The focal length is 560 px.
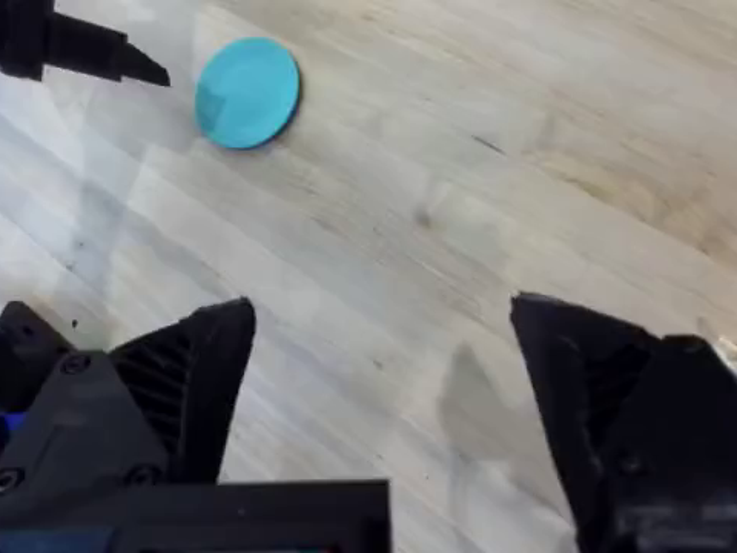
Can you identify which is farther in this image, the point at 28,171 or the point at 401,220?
the point at 28,171

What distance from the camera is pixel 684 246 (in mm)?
421

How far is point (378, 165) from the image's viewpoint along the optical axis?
1.667 feet

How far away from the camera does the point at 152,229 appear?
1.888 feet

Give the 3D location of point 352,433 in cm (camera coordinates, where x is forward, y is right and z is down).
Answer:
(48.2, -1.4, 13.5)

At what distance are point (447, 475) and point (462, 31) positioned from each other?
15.13 inches

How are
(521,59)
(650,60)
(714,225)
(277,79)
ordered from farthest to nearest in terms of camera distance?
(277,79)
(521,59)
(650,60)
(714,225)

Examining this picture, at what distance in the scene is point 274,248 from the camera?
20.85 inches

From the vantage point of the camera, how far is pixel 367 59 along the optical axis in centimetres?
52.6

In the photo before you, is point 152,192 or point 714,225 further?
point 152,192

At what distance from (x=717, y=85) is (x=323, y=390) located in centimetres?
40.5

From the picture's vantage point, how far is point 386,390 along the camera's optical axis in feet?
1.568

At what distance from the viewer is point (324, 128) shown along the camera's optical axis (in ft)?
1.739

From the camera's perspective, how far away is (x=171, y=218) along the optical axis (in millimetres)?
570

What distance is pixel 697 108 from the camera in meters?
0.431

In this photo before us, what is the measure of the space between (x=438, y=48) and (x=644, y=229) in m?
0.239

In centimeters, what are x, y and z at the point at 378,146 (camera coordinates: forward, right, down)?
(51.1, 0.9, -11.9)

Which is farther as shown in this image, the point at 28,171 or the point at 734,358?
the point at 28,171

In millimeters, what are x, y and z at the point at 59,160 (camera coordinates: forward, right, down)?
(628, -343, -129)

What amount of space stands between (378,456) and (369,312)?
12.2 cm

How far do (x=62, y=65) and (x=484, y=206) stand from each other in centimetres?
35.0

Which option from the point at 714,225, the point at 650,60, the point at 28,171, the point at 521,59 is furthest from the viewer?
the point at 28,171

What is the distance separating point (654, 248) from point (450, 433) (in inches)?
8.53
